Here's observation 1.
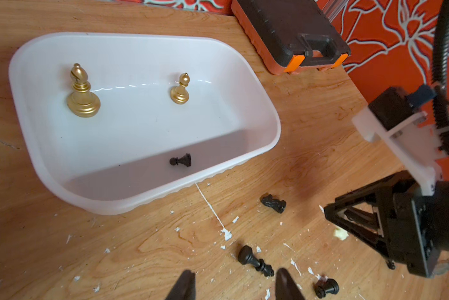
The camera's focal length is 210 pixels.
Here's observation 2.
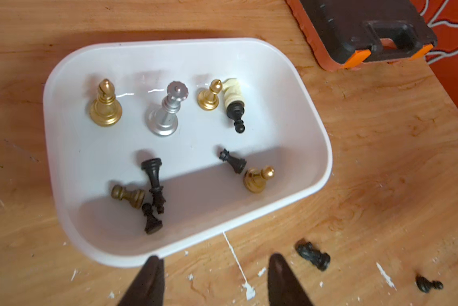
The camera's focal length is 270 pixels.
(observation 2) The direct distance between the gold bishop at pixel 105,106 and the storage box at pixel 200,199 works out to 12.2 cm.
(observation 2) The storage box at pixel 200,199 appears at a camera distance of 26.6 cm.
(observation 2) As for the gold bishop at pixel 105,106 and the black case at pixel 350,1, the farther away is the black case.
